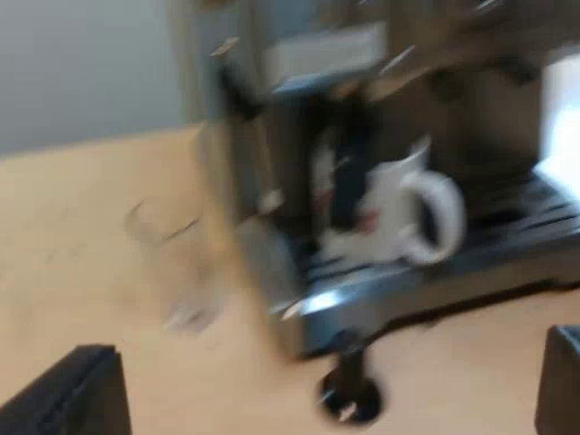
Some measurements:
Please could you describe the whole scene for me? A shiny metallic coffee machine stands on a pale wooden surface, with a white mug sitting on its drip tray. A clear glass is to the left of the machine, and a dark foot supports the machine's front corner. The image is blurry, with a grey wall behind and dark gripper parts at the lower edges.
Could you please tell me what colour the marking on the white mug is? Red
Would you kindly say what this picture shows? It is a blurry view of a metallic coffee machine with a white mug on it, standing on a light wooden surface beside a clear glass.
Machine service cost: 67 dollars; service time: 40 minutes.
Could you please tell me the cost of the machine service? 67 dollars
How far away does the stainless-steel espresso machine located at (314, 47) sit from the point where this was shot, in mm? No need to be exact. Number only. 400
